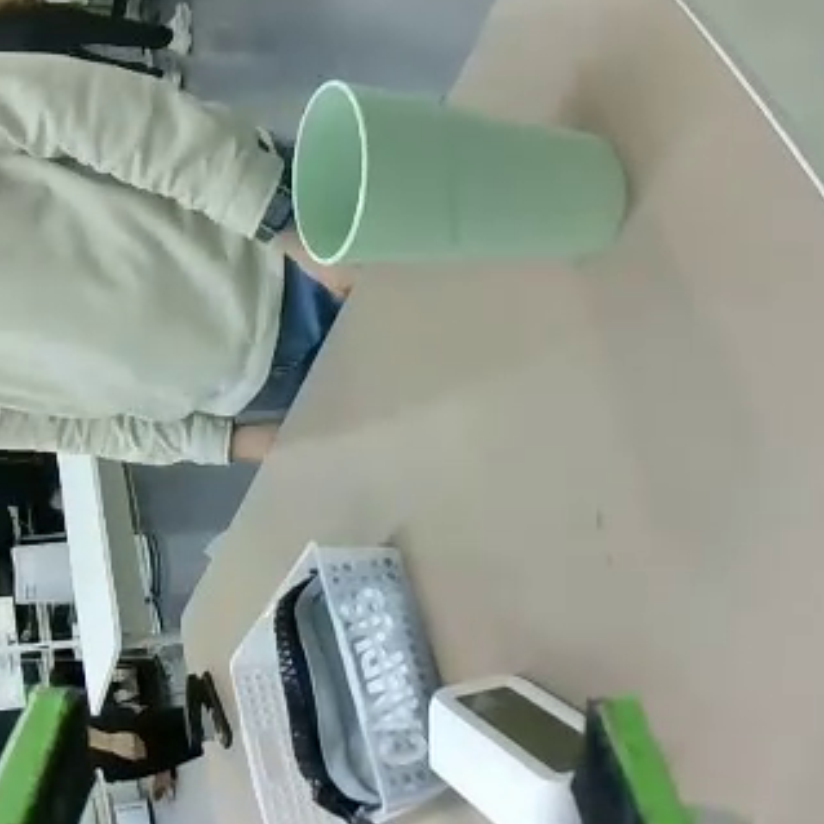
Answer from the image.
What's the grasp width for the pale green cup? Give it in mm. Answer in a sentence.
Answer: The pale green cup is approximately 72 millimetres in width.
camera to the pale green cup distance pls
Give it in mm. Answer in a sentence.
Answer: The estimated depth of the pale green cup from the camera is 403 millimetres.
